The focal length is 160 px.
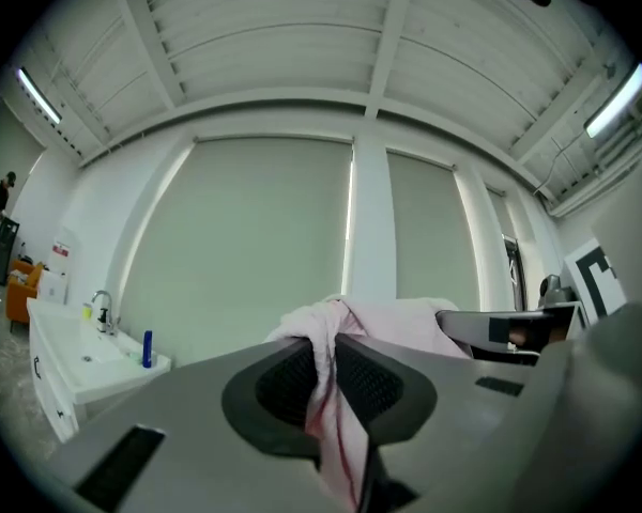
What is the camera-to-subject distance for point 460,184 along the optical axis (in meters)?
1.103

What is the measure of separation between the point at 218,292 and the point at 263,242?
0.377 meters

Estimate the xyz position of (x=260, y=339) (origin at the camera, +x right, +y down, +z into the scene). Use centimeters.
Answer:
(-30.3, 41.5, 73.4)

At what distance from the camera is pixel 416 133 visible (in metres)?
1.054

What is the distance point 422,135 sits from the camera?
3.446ft

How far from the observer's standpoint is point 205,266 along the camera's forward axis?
0.837m

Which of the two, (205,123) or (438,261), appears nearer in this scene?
(438,261)

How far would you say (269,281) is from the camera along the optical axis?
0.829m

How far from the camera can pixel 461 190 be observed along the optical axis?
1.092 meters

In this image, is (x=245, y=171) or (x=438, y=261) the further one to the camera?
(x=245, y=171)

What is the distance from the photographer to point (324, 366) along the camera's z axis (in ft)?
0.301

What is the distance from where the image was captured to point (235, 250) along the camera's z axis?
34.43 inches

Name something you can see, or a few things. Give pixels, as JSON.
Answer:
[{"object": "cloth", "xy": [332, 369]}]

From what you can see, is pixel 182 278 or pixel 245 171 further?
pixel 245 171

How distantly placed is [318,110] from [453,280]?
5.400 ft

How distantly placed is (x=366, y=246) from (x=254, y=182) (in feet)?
2.891

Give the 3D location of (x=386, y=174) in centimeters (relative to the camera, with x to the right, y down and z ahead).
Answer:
(41.6, -52.1, 91.9)

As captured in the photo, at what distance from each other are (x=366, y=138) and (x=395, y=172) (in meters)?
0.346
